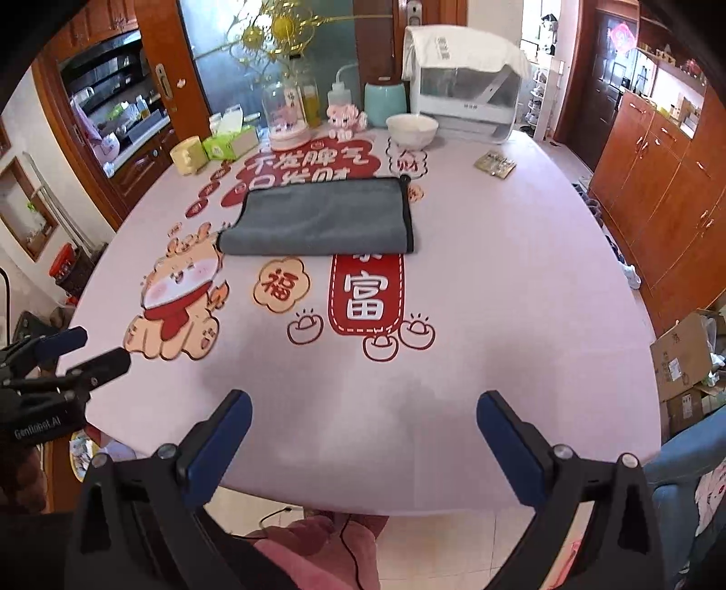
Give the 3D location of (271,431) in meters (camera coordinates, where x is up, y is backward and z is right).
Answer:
(-0.129, -0.270, -0.100)

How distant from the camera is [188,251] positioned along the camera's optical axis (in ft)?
1.387

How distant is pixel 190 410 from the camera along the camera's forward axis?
0.282 meters

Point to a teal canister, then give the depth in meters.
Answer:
[386,105], 0.551 meters

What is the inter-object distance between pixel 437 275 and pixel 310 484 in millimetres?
295

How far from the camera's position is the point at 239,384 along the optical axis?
0.298 meters

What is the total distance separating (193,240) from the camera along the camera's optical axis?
0.437 m

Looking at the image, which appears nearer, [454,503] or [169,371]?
[454,503]

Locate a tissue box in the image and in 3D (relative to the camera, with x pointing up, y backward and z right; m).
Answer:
(229, 143), at (0.423, -0.541, -0.336)

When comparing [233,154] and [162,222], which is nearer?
[162,222]

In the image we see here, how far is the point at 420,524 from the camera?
74.2 centimetres

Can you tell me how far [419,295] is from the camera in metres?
0.343

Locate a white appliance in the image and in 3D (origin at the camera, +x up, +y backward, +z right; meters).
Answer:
[468, 98], at (0.489, -0.460, 0.237)

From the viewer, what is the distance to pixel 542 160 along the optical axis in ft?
1.721

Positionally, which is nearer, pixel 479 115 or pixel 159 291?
pixel 159 291

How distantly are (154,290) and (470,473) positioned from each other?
540mm

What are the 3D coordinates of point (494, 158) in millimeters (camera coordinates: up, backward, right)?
(350, -509, 296)

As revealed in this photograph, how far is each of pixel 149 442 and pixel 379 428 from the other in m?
0.308

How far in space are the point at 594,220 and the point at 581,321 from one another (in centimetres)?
29.4

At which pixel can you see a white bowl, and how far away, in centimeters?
(412, 130), 47.0 centimeters

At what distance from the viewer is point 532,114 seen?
6.641 ft

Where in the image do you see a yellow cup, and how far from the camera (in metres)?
(187, 155), 0.526 metres
